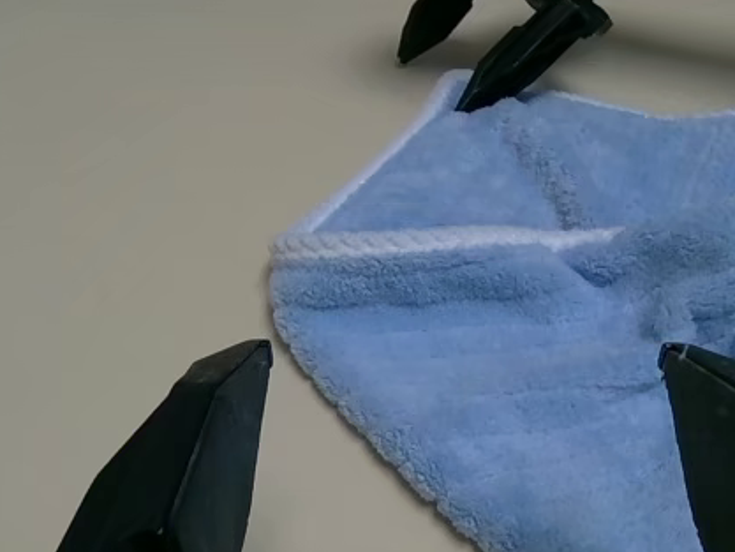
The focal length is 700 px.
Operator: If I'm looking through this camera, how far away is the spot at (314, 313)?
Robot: about 22.6 centimeters
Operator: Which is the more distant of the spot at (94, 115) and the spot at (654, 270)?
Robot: the spot at (94, 115)
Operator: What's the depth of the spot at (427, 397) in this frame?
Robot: about 20.1 centimeters
